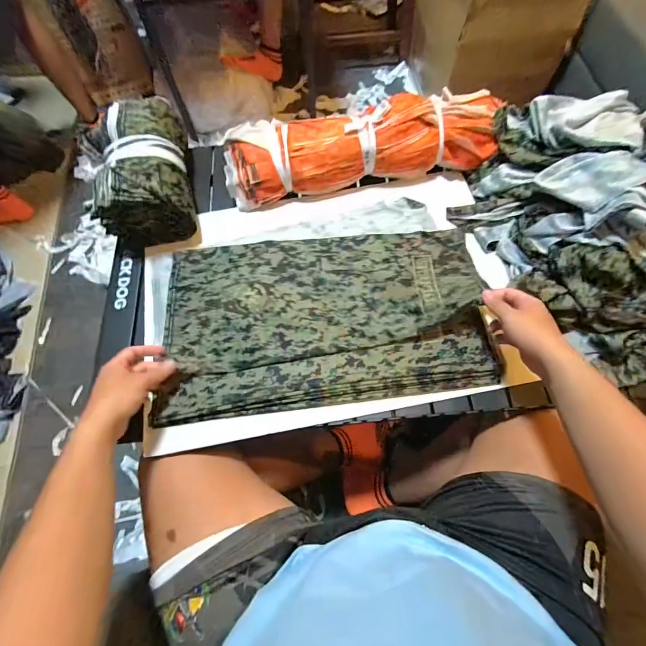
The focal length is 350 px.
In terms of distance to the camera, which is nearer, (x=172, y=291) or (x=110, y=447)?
(x=110, y=447)

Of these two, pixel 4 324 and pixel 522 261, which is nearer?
pixel 522 261

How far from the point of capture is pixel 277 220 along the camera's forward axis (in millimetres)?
666

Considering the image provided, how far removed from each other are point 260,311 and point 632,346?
1.880 feet

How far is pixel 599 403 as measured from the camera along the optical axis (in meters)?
0.365

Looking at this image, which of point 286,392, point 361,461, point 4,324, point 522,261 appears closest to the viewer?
point 286,392

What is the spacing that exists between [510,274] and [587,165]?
18.4 centimetres

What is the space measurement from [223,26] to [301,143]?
1.292 metres

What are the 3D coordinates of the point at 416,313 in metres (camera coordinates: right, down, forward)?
(0.149, -0.015, 0.562)

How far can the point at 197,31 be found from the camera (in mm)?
1435

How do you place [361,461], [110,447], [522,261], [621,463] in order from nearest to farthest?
[621,463] < [110,447] < [522,261] < [361,461]

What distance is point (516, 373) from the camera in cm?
49.6

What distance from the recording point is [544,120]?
616 millimetres

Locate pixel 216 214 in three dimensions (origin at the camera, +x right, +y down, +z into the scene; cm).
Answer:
(-20.2, -20.8, 67.6)

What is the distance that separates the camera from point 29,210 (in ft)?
4.182

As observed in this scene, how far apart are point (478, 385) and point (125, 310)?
59.0 centimetres

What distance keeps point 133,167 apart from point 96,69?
3.902 feet

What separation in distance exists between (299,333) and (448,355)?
0.771ft

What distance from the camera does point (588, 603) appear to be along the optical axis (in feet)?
1.302

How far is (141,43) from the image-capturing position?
4.591 feet

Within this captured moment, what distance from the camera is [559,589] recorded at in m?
0.394

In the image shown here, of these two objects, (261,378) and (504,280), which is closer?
(261,378)

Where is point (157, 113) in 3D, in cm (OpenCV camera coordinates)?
(-29.9, -37.9, 64.1)
